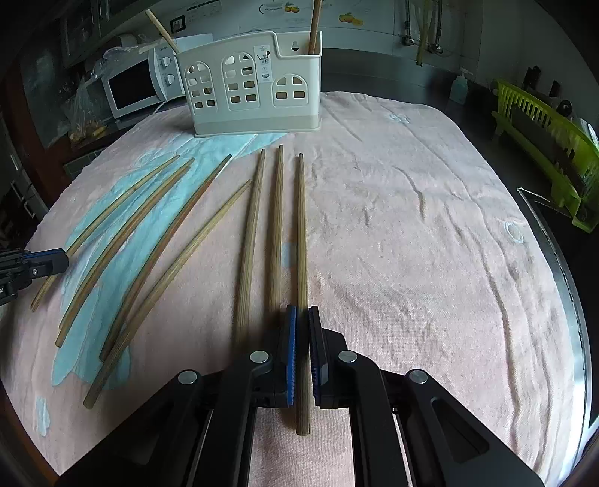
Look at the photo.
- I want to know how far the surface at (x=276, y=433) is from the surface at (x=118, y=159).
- Taking depth into account, the surface at (x=276, y=433) and the surface at (x=118, y=159) are 46.3 centimeters apart.
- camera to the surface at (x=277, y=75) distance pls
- The distance from the camera to the surface at (x=277, y=75) is 21.6 centimeters.
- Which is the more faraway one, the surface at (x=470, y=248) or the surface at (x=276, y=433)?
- Comparing how far the surface at (x=470, y=248) and the surface at (x=276, y=433) are from the camera, the farther is the surface at (x=470, y=248).
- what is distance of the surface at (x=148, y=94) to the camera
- The z-distance from the camera to the surface at (x=148, y=94) is 57.6 centimeters.
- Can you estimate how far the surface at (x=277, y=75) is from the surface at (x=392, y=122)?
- A string stretched from the surface at (x=392, y=122) to the surface at (x=277, y=75) would measure 19.5 centimeters.
